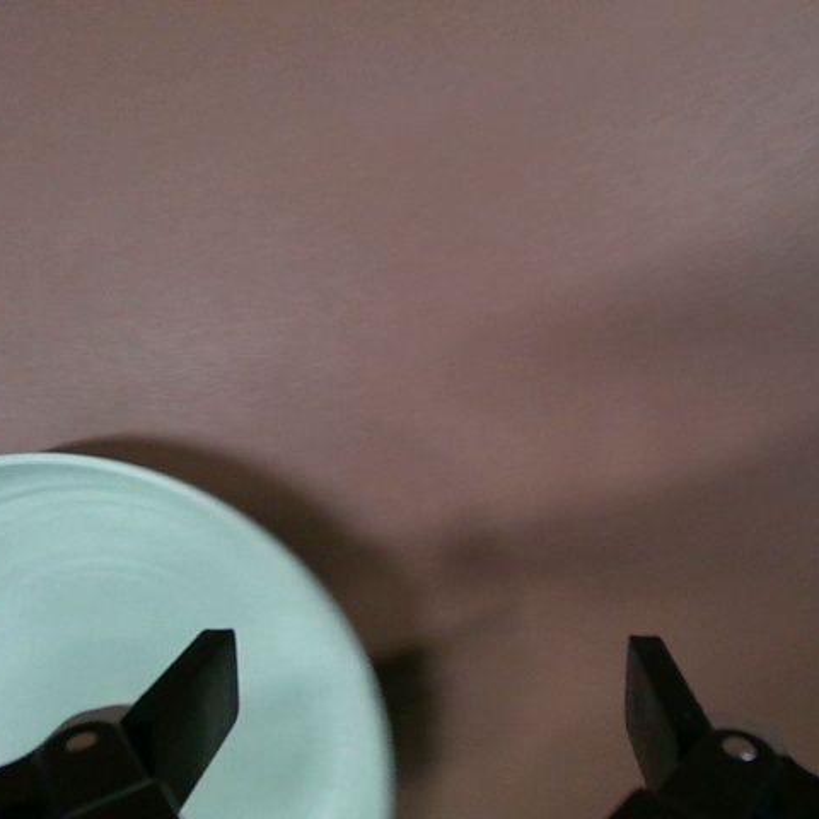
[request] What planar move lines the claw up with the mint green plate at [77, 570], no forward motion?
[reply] 4.8 in left, 0.2 in up.
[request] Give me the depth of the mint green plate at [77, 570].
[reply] 8.6 in.
